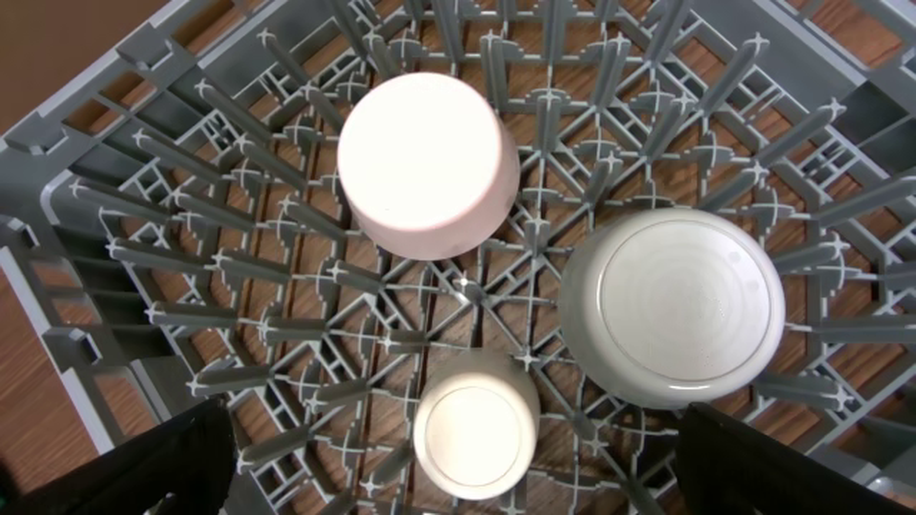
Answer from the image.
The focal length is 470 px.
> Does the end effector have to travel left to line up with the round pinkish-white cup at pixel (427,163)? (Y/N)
Y.
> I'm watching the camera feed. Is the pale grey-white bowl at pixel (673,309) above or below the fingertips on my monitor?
Above.
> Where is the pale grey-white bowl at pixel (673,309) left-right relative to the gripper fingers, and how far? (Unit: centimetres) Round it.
Right: 11 cm.
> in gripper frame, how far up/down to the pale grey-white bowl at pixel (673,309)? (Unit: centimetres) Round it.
Down: 5 cm.
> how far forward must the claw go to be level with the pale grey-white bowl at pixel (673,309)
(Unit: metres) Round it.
0.13 m.
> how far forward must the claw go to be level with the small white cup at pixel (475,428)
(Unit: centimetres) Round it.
9 cm.
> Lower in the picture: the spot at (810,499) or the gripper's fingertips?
The spot at (810,499).
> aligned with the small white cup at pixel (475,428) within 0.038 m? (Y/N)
N.
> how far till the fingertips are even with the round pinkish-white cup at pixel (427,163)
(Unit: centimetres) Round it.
19 cm.
